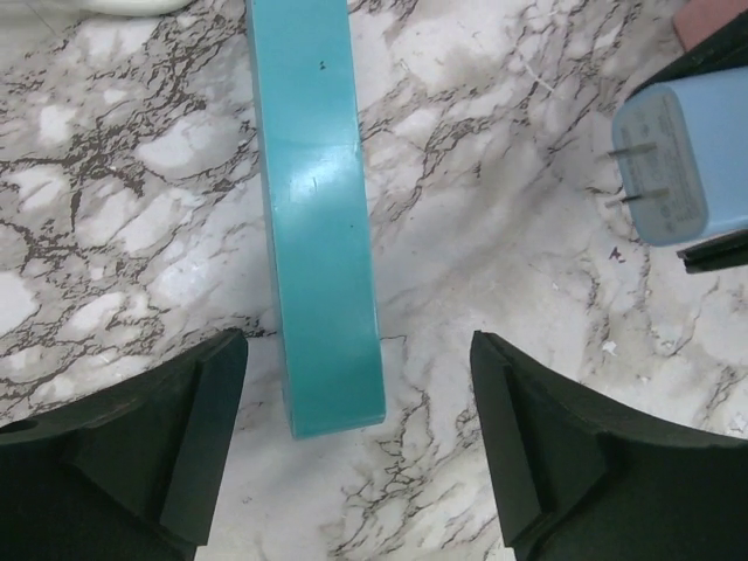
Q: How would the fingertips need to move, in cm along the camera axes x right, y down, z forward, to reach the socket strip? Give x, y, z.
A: [-1.2, -4.2, -0.5]
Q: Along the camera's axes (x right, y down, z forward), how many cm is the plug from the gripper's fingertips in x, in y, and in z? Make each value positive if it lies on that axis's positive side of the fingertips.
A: [8.1, -4.9, -3.0]
